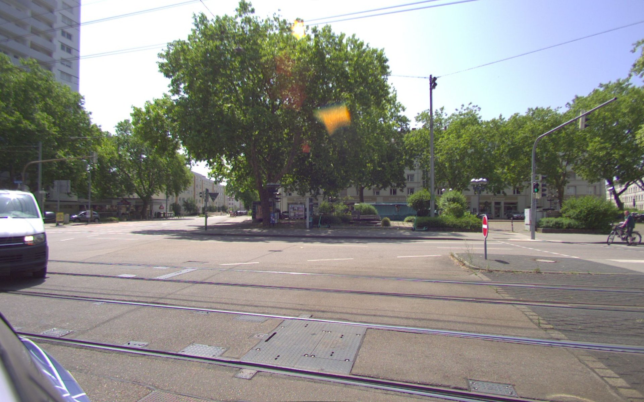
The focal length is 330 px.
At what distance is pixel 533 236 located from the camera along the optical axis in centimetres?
1890

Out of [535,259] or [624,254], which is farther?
[624,254]

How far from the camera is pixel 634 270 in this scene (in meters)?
7.70

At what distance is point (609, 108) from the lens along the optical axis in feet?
136

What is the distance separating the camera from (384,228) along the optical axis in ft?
89.8

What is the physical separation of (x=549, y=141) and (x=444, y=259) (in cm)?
4823

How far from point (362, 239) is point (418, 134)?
124 feet

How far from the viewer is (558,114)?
149 feet

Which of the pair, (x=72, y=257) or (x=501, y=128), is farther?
(x=501, y=128)

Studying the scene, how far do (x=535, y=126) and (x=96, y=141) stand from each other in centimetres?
6278

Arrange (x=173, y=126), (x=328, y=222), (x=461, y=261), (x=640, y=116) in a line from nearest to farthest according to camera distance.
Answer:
1. (x=461, y=261)
2. (x=173, y=126)
3. (x=328, y=222)
4. (x=640, y=116)

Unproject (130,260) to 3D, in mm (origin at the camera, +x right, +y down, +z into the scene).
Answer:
(-5433, 1718, 9767)

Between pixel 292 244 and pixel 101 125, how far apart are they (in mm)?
44024

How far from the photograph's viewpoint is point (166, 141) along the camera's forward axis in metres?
27.7

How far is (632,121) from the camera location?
41.5 metres

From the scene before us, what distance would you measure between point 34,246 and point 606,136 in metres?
57.5

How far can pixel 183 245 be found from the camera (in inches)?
571

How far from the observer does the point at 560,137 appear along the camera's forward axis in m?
49.7

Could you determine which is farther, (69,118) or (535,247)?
(69,118)

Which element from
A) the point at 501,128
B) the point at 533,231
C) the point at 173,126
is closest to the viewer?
the point at 533,231

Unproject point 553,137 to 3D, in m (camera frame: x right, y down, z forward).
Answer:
(32.97, -8.52, 46.68)

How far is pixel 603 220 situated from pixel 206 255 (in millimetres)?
24964

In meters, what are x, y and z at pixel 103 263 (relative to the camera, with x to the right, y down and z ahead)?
(-5.84, 1.71, 9.17)
